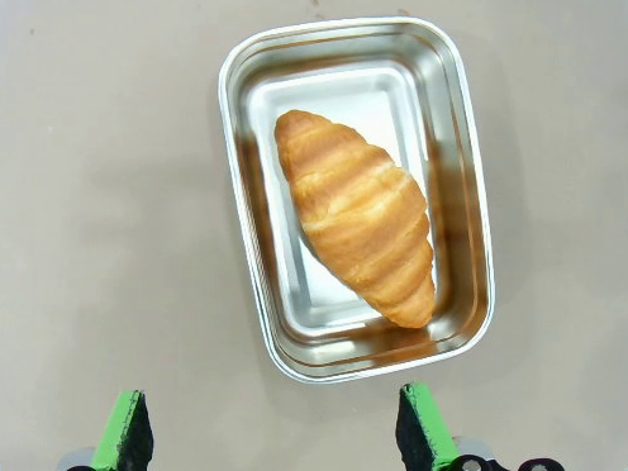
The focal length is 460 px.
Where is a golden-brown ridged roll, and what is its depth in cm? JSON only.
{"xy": [360, 205], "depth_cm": 24.9}
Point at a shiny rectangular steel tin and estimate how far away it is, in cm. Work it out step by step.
Location: (385, 77)
Edges: (239, 216), (481, 176)
Apparent size = √((481 - 239)² + (216 - 176)²) = 245 px
True size ≈ 14.0 cm
Depth = focal length × true size / apparent size = 460 × 14.0 / 245 = 26.3 cm
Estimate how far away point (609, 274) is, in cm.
30.3
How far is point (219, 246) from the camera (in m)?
0.285
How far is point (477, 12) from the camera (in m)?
0.261
